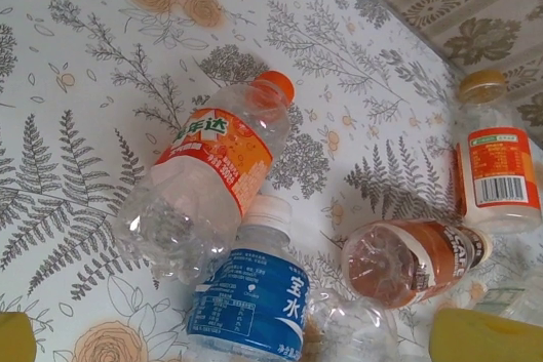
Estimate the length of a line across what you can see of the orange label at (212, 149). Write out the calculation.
Actual size ≈ 5.4 cm
Edge pixels: (180, 131), (263, 179)
Size in the image = sqrt((263 - 180)^2 + (179 - 131)^2) = 96 px
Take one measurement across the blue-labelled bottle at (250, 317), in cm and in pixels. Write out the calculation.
Actual size ≈ 5.9 cm
Edge pixels: (193, 307), (304, 327)
Size in the image = sqrt((304 - 193)^2 + (327 - 307)^2) = 113 px
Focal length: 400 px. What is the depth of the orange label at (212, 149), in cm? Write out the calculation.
Depth = focal length * actual size / size in the image = 400 * 5.4 / 96 = 22.5 cm
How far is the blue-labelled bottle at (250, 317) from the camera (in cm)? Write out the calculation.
Depth = focal length * actual size / size in the image = 400 * 5.9 / 113 = 20.9 cm
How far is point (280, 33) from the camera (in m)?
0.323
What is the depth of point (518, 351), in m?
0.070
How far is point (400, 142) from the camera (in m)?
0.367
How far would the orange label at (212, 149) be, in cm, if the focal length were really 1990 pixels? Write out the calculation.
Depth = focal length * actual size / size in the image = 1990 * 5.4 / 96 = 111.9 cm
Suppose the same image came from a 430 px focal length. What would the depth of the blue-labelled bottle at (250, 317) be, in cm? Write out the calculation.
Depth = focal length * actual size / size in the image = 430 * 5.9 / 113 = 22.5 cm
